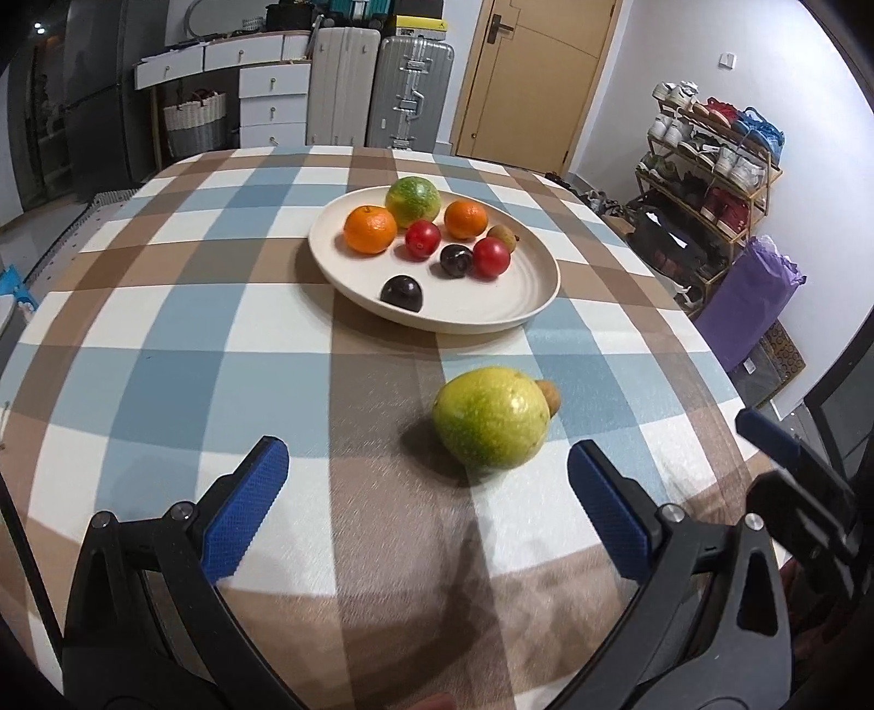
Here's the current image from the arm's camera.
[request] To bring the camera into contact with one of the yellow-green fruit at pixel <492, 418> or the wooden door at pixel <525, 77>, which needs more travel?
[reply] The wooden door
[request] Sweeping a ruler's edge bottom-to-top across the picture, which object does it meet first, the wooden door at pixel <525, 77> or the yellow-green fruit at pixel <492, 418>?
[reply] The yellow-green fruit
[request] If a sensor reports each object's distance from the lens in meters, which reading would be lower, the wooden door at pixel <525, 77> or the yellow-green fruit at pixel <492, 418>?
[reply] The yellow-green fruit
